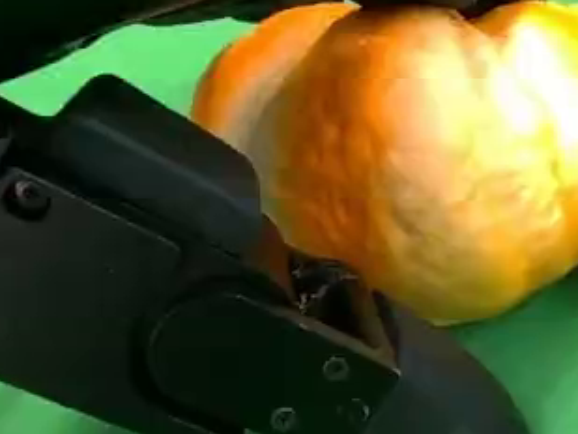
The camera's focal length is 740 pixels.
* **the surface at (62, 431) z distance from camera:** 14.4cm
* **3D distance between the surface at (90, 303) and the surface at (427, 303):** 5.9cm
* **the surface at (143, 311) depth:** 8.3cm
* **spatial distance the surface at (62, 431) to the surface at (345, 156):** 7.3cm
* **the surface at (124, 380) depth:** 8.5cm
